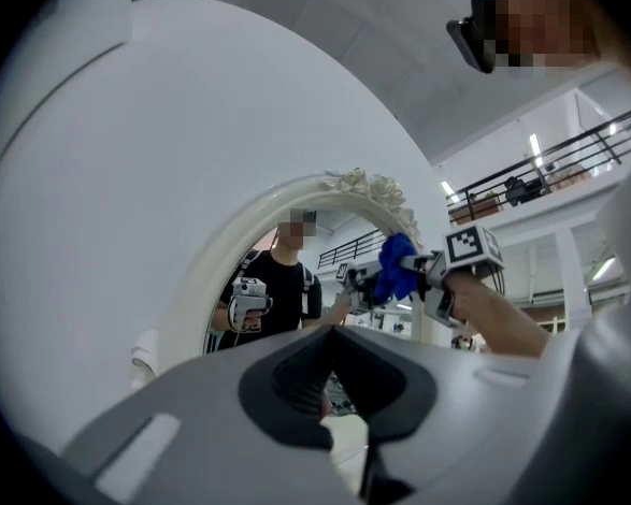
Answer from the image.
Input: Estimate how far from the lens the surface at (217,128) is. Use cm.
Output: 22.2cm.
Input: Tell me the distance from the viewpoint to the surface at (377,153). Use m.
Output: 0.423m.
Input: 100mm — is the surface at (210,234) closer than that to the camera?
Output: No.
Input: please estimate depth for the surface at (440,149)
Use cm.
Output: 238.9cm.
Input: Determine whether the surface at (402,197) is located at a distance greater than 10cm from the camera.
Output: Yes.
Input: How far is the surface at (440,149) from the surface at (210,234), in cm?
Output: 400.4cm.
